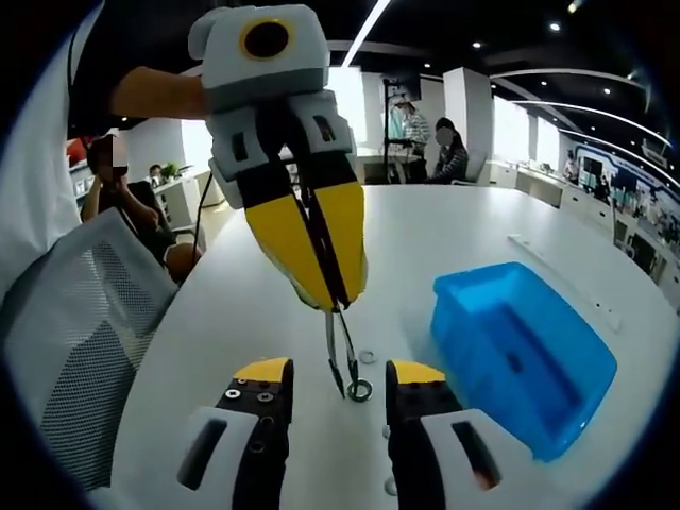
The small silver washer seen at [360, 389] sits 14 cm from the camera.
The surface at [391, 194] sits 60 cm from the camera.
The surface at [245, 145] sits 9 cm from the camera.
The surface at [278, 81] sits 10 cm from the camera.
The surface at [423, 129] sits 197 cm from the camera.
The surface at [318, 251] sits 9 cm from the camera.
